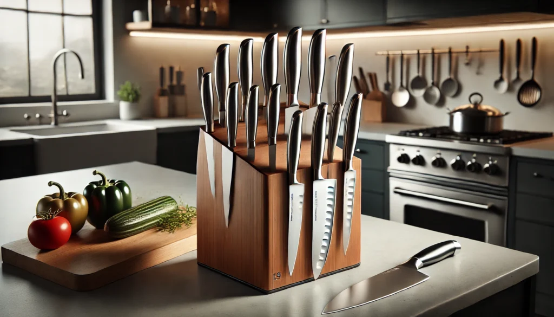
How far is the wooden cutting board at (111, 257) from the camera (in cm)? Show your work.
Endpoints: (2, 262), (196, 230)
True size ~ 38.5 cm
Size in pixels = sqrt((196 - 2)**2 + (262 - 230)**2) = 197 px
Focal length ~ 550 px
Distance = focal length * true size / size in pixels = 550 * 38.5 / 197 = 107.5 cm
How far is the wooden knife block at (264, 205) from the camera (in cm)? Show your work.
Endpoints: (260, 118), (260, 290)
True size ~ 30.4 cm
Size in pixels = 290 - 118 = 172 px
Distance = focal length * true size / size in pixels = 550 * 30.4 / 172 = 97.2 cm
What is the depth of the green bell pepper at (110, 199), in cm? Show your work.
Endpoints: (98, 170), (98, 229)
True size ~ 13.3 cm
Size in pixels = 229 - 170 = 59 px
Distance = focal length * true size / size in pixels = 550 * 13.3 / 59 = 124.0 cm
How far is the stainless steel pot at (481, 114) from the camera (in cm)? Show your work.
Endpoints: (448, 113), (509, 113)
True size ~ 33.1 cm
Size in pixels = 509 - 448 = 61 px
Distance = focal length * true size / size in pixels = 550 * 33.1 / 61 = 298.4 cm
